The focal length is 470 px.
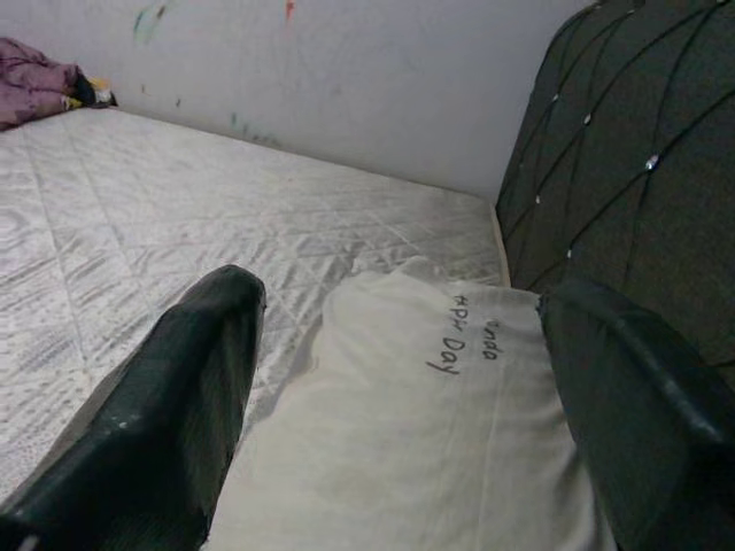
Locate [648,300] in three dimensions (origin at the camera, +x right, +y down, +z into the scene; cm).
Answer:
(28.0, 2.8, 46.6)

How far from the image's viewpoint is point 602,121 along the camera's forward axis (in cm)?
71.2

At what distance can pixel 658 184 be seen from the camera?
504 millimetres

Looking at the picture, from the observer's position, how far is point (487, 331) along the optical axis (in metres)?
0.53

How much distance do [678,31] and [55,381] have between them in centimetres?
87.4

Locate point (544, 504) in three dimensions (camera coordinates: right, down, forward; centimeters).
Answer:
(13.5, 17.7, 35.7)

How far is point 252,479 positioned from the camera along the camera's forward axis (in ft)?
1.27

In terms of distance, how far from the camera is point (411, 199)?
1.32 metres

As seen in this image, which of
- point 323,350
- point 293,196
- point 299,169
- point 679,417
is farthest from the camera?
point 299,169

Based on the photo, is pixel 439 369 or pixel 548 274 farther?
pixel 548 274

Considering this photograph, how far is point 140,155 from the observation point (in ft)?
4.06

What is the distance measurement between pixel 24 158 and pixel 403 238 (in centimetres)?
90.9

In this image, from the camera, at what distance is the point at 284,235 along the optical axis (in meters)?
1.00

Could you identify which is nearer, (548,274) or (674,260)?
(674,260)

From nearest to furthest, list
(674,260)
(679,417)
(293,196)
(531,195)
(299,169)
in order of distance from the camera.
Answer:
(679,417)
(674,260)
(531,195)
(293,196)
(299,169)

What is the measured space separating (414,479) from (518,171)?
3.334ft

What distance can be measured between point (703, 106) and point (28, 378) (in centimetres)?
80.8

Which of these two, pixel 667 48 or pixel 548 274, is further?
pixel 548 274

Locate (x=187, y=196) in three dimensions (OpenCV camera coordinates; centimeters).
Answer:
(-41.7, -17.5, 108.0)

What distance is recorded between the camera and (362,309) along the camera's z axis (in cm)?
58.6

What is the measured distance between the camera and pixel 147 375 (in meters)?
0.06

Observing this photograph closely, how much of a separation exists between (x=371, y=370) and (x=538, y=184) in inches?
27.18

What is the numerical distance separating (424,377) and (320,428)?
10.8 centimetres
